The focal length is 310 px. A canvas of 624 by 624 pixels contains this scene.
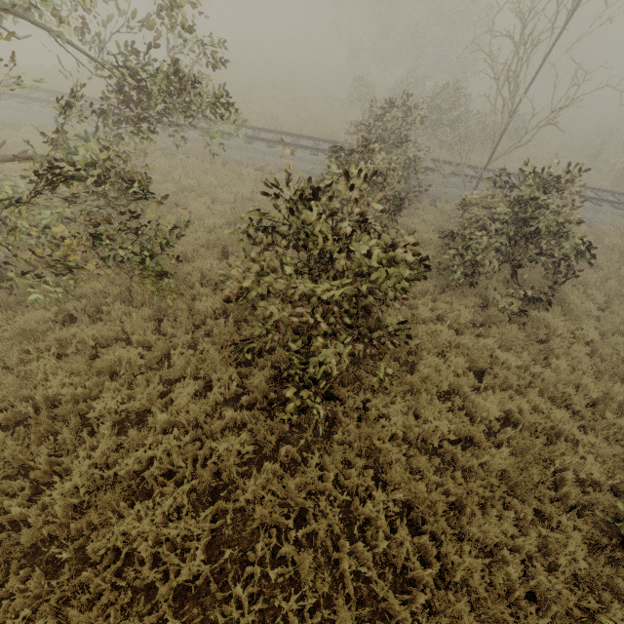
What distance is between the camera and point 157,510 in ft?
12.9

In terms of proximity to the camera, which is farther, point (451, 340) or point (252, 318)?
point (451, 340)

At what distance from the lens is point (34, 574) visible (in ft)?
12.5

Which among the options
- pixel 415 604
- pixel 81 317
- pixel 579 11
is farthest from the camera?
pixel 579 11

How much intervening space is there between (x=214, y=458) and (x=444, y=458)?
12.9 ft

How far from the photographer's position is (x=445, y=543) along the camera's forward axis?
4254 mm

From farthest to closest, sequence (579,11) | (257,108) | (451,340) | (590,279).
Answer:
1. (579,11)
2. (257,108)
3. (590,279)
4. (451,340)

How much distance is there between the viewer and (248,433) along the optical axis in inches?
195

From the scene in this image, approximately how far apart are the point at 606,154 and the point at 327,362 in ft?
97.8

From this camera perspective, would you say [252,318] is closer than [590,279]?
Yes

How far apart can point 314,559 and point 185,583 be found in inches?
64.8

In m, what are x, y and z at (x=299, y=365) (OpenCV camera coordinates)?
(-0.16, 0.71, 4.18)

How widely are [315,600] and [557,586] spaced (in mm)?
2991

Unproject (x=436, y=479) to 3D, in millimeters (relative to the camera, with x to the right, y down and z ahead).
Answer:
(2025, 2724, 5082)

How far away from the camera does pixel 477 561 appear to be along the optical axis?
13.3ft

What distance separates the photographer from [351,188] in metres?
4.09

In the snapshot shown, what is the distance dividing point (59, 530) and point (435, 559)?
16.1 feet

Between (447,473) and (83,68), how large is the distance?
29.8 metres

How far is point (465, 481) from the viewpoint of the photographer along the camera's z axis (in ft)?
17.4

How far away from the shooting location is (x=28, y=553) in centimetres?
393

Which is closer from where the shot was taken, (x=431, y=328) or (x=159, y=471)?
(x=159, y=471)

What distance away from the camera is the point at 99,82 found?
18.6 meters

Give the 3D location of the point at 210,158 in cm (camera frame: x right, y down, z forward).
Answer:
(-425, -640, 1300)
